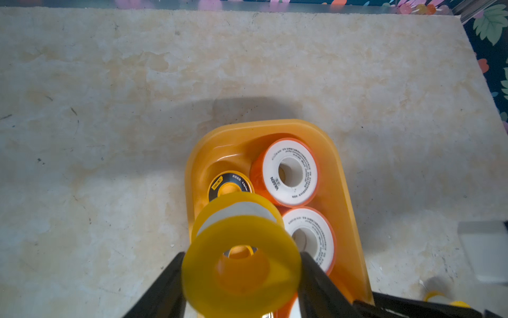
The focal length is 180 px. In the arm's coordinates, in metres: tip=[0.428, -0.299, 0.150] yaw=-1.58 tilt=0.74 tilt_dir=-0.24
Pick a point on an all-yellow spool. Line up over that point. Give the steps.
All-yellow spool: at (203, 264)
Where the gripper would land: (246, 260)
Gap right in the picture ≈ -0.022 m
Gap up in the picture ≈ 0.004 m
Picture right, in the arm's axes = (cos(yaw), sin(yaw)) = (cos(-1.58), sin(-1.58)) = (-0.009, -1.000)
Picture up, in the arm's axes = (-sin(yaw), cos(yaw)) = (1.000, -0.009)
Move = gap right · picture right + gap up · picture up = -0.022 · (-0.009, -1.000) + 0.004 · (1.000, -0.009) = (0.004, 0.022) m
Goal = tip + move = (0.428, -0.299) + (0.004, 0.022) = (0.432, -0.277) m
Distance to move = √(0.004² + 0.022²) = 0.022 m
Already lined up (within 0.02 m)? 0.022 ≥ 0.02, so no
